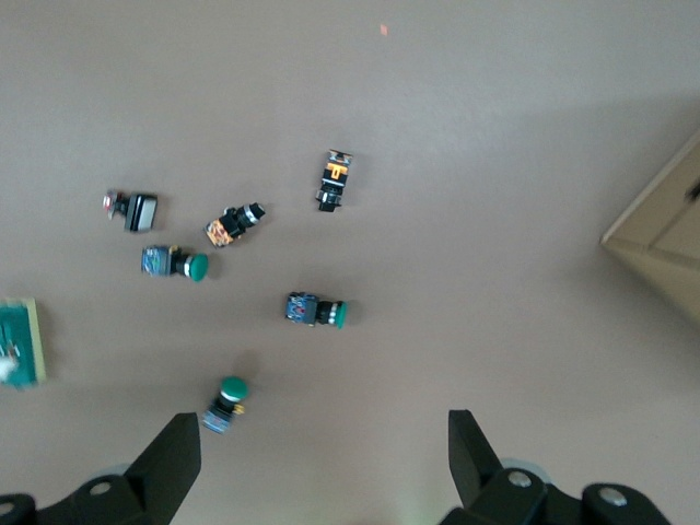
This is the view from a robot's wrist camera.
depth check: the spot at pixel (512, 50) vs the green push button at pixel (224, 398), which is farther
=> green push button at pixel (224, 398)
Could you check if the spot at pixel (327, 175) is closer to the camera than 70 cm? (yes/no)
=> Yes
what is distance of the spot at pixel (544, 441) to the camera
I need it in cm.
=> 62.2
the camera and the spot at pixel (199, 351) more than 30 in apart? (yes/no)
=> No
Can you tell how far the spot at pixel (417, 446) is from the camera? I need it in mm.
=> 631
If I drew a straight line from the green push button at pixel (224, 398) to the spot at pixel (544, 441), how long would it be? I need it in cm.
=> 47.0
